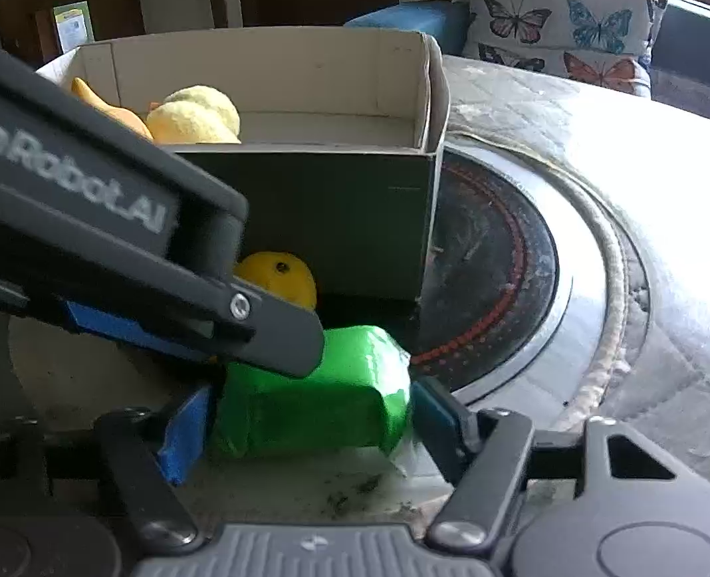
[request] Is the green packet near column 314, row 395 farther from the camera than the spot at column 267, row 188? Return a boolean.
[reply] false
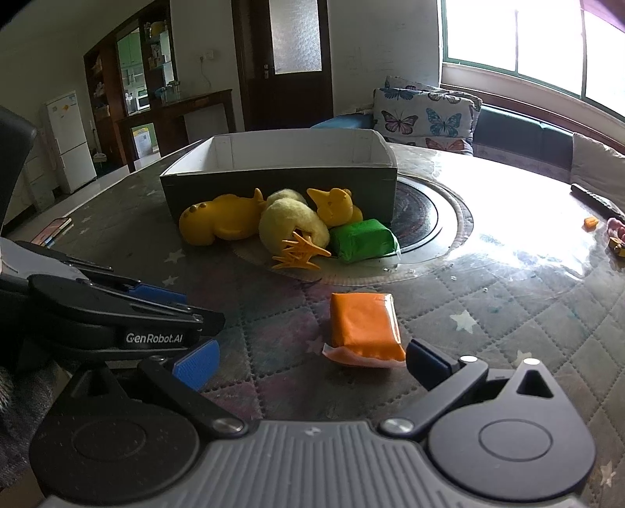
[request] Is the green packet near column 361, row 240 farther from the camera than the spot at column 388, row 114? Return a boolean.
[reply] false
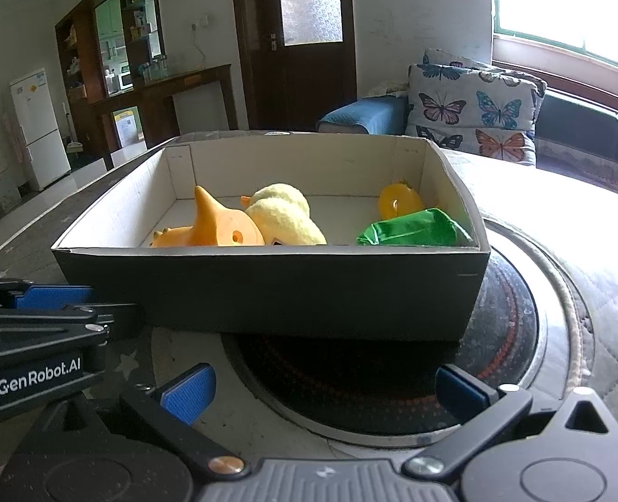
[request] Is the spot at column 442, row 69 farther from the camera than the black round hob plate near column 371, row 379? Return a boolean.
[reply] true
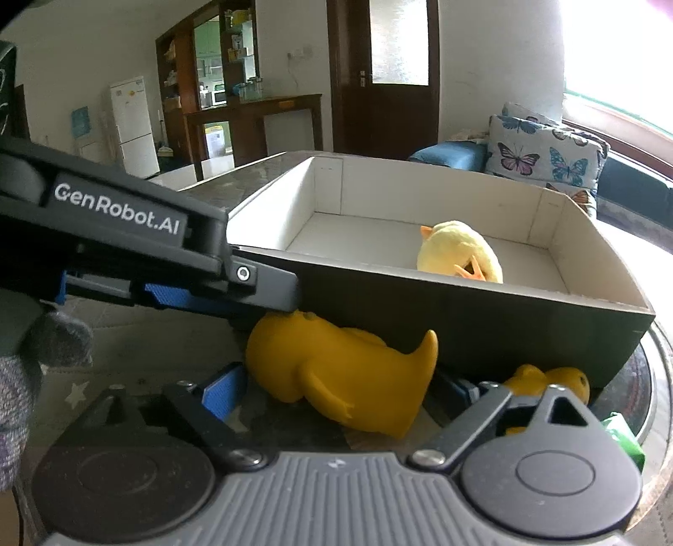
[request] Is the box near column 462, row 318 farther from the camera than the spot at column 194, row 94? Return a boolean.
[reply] false
